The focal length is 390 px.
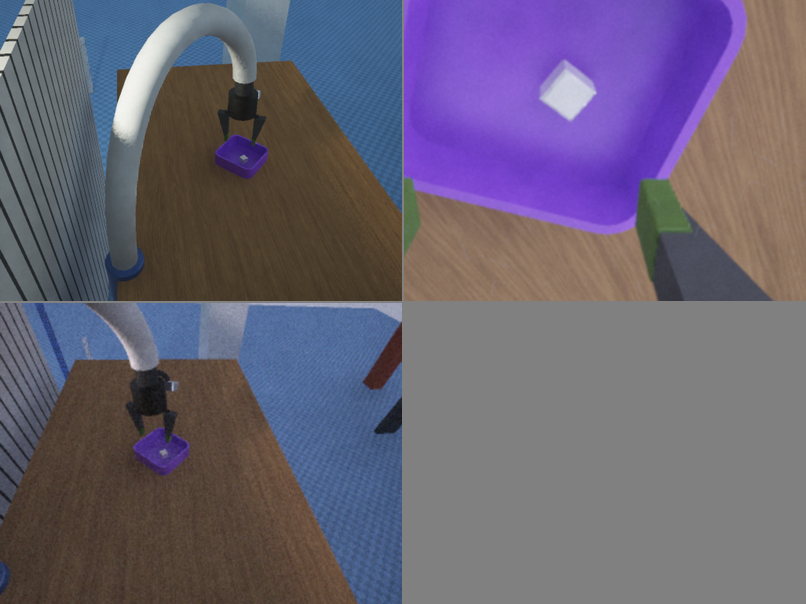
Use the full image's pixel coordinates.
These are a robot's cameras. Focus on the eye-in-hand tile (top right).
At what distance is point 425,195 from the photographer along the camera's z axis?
219mm

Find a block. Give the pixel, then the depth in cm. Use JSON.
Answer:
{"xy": [567, 90], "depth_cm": 17.7}

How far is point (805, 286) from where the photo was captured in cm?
30.3

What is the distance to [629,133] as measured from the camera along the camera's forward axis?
0.704 ft

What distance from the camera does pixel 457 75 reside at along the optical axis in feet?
0.605

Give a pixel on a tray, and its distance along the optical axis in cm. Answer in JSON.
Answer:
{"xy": [509, 36], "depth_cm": 17.9}

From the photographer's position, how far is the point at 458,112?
194mm

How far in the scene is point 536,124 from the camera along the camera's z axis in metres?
0.204

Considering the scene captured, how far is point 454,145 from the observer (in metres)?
0.203
